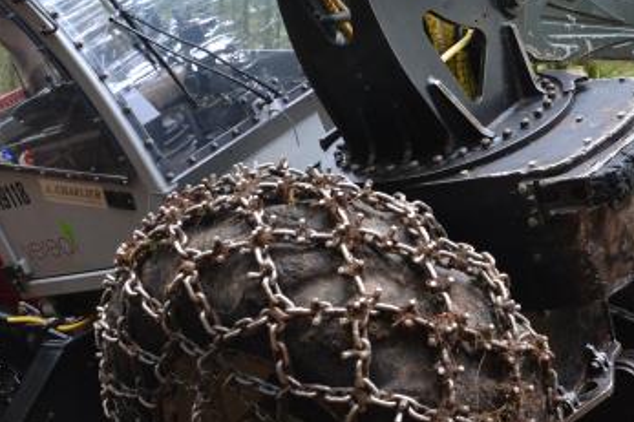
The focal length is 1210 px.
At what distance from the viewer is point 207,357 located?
2953 mm

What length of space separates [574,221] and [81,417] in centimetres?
214

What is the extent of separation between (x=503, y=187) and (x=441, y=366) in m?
0.74

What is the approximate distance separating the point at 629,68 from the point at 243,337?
1815 centimetres

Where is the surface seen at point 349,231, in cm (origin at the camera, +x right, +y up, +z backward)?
(8, -5, -292)

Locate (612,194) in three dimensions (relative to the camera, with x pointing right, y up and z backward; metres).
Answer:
(0.79, 0.04, -3.19)

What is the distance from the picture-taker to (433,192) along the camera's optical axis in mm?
3445

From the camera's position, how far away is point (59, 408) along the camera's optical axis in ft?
14.8

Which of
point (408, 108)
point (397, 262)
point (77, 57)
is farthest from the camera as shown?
point (77, 57)

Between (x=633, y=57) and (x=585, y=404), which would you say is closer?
(x=585, y=404)

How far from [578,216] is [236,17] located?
1877 millimetres

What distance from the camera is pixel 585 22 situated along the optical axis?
13.5 ft

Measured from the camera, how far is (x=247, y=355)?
115 inches

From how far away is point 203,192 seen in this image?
330 centimetres

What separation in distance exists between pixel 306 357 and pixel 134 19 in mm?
1968

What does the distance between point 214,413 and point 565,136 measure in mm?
1255

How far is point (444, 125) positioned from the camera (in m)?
3.48

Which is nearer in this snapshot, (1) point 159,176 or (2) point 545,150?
(2) point 545,150

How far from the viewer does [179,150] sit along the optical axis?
4.19 meters

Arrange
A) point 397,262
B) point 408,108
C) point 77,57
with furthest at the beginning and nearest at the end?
point 77,57 → point 408,108 → point 397,262

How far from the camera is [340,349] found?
2.79m

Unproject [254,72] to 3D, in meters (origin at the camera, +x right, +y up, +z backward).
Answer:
(-0.23, 0.52, -4.50)

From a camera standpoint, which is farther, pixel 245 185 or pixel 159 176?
pixel 159 176
